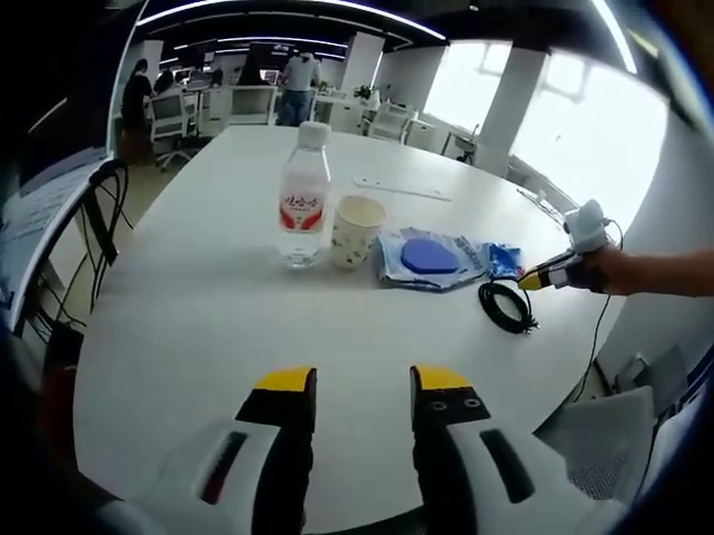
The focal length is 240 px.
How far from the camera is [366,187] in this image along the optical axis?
53.1 cm

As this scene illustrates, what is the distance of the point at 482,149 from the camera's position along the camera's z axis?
1.367 metres

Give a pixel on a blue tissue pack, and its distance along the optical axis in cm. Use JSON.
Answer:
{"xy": [504, 259], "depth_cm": 41.5}

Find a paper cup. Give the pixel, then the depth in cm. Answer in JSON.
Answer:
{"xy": [357, 229], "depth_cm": 26.2}

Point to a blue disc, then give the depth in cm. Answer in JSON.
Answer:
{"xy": [430, 258], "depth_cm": 36.3}

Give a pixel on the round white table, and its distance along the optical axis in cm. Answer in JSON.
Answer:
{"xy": [201, 312], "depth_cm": 20.7}

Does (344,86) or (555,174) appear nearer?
(555,174)

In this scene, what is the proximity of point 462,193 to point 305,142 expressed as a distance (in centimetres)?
67.0

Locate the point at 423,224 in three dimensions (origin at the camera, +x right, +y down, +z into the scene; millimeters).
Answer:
(121, -83, 466)

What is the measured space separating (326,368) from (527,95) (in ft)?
11.374

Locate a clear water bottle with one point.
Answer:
(304,195)

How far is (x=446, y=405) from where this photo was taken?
7.4 cm

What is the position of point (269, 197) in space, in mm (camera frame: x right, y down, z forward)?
(-175, -125, 400)

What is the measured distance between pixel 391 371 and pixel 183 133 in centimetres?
286.6

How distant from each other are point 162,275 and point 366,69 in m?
6.409

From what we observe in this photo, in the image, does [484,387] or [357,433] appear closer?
[357,433]

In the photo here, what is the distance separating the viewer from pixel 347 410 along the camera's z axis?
0.593 ft

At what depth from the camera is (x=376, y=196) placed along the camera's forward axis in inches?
19.95

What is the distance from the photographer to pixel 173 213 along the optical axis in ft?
0.991

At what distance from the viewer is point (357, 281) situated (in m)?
0.302

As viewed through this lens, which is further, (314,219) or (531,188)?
(531,188)

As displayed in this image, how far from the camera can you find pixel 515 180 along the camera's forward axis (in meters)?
2.201

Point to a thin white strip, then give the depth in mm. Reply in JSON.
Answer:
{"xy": [402, 186], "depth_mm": 596}
